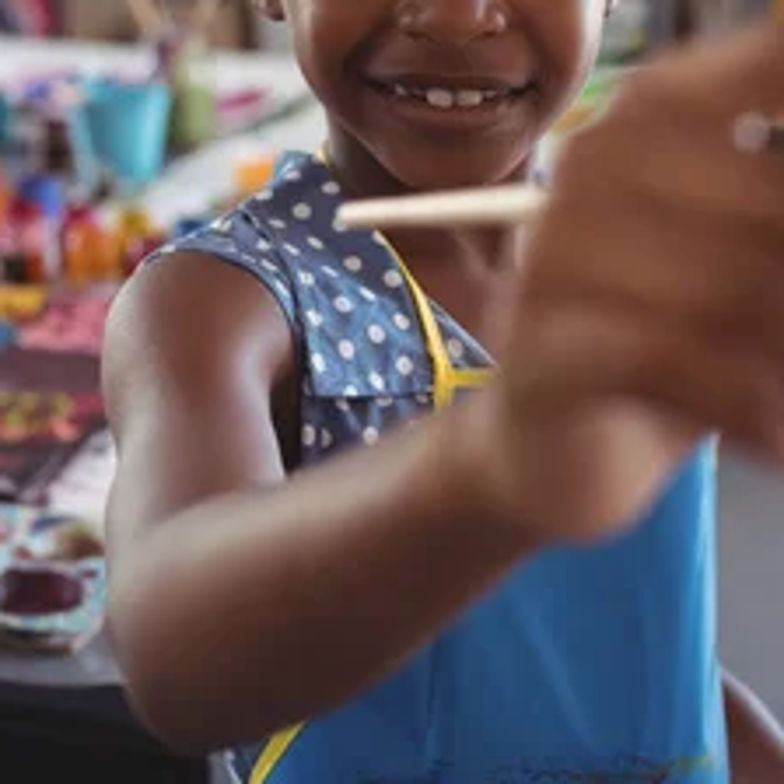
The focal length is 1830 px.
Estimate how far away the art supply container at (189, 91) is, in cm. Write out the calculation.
Opposite edges: (183, 41), (186, 154)
Real span ≈ 13.1 cm
Span in the image = √((186 − 183)² + (154 − 41)²) = 113 px
Distance from the camera = focal length × real span / span in the image = 1830 × 13.1 / 113 = 212.2 cm
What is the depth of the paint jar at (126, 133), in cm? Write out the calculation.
Opposite edges: (126, 79), (126, 189)
Real span ≈ 11.7 cm
Span in the image = 189 − 79 = 110 px
Distance from the camera = focal length × real span / span in the image = 1830 × 11.7 / 110 = 194.6 cm
